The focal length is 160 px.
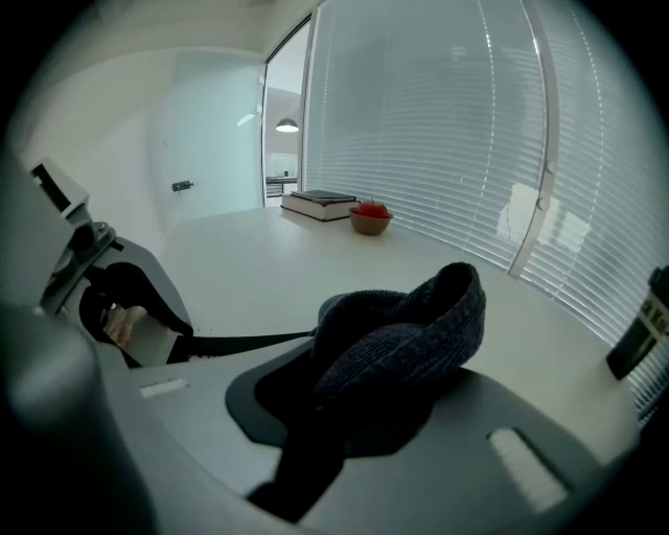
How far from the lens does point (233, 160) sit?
1.212 m

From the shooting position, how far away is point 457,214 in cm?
38.9

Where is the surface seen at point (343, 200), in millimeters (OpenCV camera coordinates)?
(26, -206, 487)

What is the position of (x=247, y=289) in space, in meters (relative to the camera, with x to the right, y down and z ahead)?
(-0.110, 0.033, 0.181)

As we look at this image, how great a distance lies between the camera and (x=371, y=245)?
33.7cm

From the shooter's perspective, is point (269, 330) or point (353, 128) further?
point (353, 128)

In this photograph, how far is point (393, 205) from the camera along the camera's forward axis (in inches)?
21.29

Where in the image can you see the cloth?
[402,335]

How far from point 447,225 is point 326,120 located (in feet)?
2.448

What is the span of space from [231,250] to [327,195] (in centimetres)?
35.8

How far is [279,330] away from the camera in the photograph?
0.137 meters

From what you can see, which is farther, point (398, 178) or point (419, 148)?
point (398, 178)

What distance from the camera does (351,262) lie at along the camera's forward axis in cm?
26.2

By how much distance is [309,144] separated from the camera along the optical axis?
2.543ft

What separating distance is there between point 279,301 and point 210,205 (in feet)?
5.575

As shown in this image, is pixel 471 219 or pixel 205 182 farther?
pixel 205 182

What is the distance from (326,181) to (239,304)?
2.540ft

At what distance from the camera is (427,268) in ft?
0.888
